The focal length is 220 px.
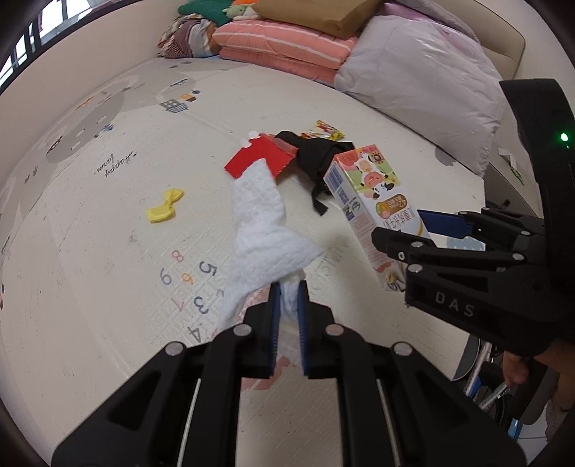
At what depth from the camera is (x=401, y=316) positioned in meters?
0.258

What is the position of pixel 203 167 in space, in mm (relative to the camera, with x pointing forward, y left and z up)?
(358, 152, 116)

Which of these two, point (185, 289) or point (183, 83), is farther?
point (183, 83)

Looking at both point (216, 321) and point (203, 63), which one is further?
point (203, 63)

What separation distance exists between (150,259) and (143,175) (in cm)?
17.9

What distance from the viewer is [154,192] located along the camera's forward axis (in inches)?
12.81

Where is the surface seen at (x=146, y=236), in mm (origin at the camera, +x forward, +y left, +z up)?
(286, 218, -6)

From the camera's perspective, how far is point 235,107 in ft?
1.518

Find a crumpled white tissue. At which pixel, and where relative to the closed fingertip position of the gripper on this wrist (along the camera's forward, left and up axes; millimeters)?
[262, 230], offset (-9, 15, 37)

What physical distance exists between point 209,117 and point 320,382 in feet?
1.782

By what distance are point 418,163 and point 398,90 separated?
208mm

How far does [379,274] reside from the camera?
183 millimetres

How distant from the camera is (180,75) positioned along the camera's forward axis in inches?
23.69

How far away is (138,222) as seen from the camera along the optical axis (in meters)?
0.296

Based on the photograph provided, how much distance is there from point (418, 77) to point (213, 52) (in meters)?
0.909

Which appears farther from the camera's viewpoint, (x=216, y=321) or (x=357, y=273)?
(x=357, y=273)

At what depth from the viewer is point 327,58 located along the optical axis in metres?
0.482

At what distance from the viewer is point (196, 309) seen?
24.7 centimetres
